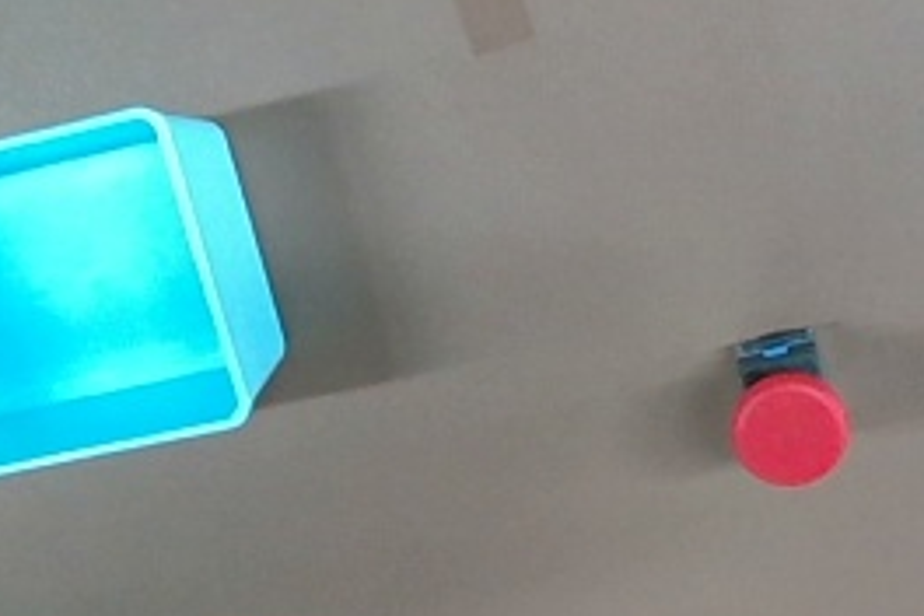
Wider than 2 centimetres? I mean the red button at (792, 418). Yep
